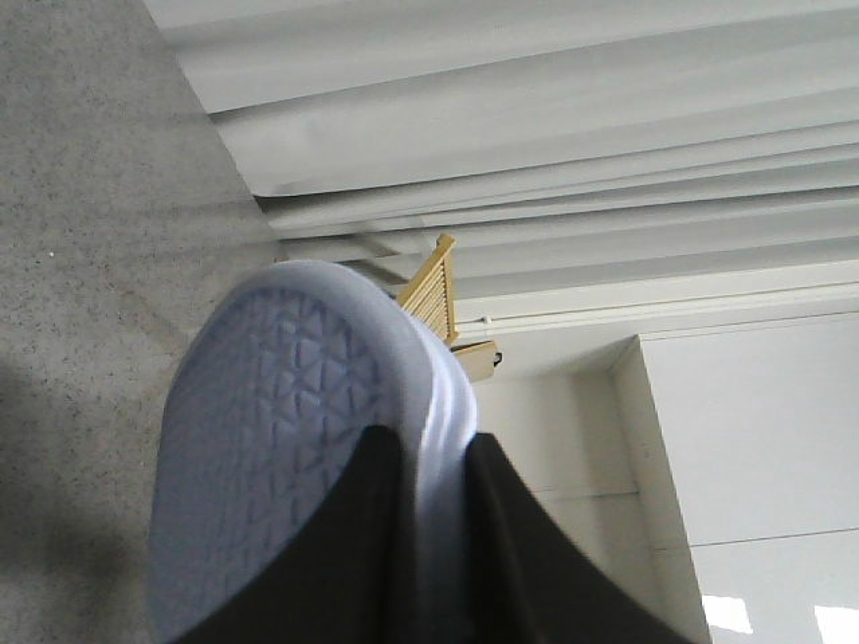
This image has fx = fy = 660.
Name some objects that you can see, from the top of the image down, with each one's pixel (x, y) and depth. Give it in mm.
wooden chair: [428, 295]; 1076 mm
white cabinet: [760, 427]; 1549 mm

